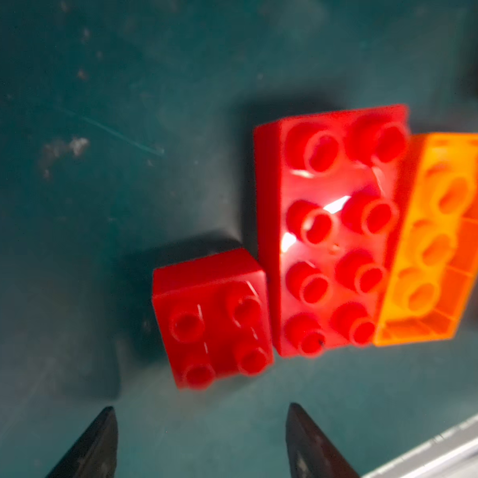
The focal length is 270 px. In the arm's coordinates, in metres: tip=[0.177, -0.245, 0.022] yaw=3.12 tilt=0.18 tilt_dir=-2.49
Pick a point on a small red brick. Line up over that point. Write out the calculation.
Small red brick: pixel (212, 318)
Where the gripper would land: (196, 375)
Gap right in the image ≈ 0.001 m
Gap up in the image ≈ 0.038 m
Image right, in the arm's axes = (cos(yaw), sin(yaw)) = (cos(3.12), sin(3.12)) = (-1.000, 0.022)
Image up, in the arm's axes = (-sin(yaw), cos(yaw)) = (-0.022, -1.000)
Move = gap right × image right + gap up × image up = 0.001 × (-1.000, 0.022) + 0.038 × (-0.022, -1.000) = (-0.002, -0.038) m
New position = tip + move = (0.177, -0.245) + (-0.002, -0.038) = (0.175, -0.283) m
Distance to move = √((-0.002)² + (-0.038)²) = 0.038 m
Lined up before the move (within 0.02 m)? 0.038 ≥ 0.02, so no
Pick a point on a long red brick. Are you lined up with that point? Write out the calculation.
Long red brick: pixel (333, 227)
Where the gripper would land: (196, 375)
Gap right in the image ≈ 0.034 m
Gap up in the image ≈ 0.062 m
Image right, in the arm's axes = (cos(yaw), sin(yaw)) = (cos(3.12), sin(3.12)) = (-1.000, 0.022)
Image up, in the arm's axes = (-sin(yaw), cos(yaw)) = (-0.022, -1.000)
Move = gap right × image right + gap up × image up = 0.034 × (-1.000, 0.022) + 0.062 × (-0.022, -1.000) = (-0.035, -0.061) m
New position = tip + move = (0.177, -0.245) + (-0.035, -0.061) = (0.142, -0.306) m
Distance to move = √((-0.035)² + (-0.061)²) = 0.070 m
Lined up (within 0.02 m)? 0.070 ≥ 0.02, so no
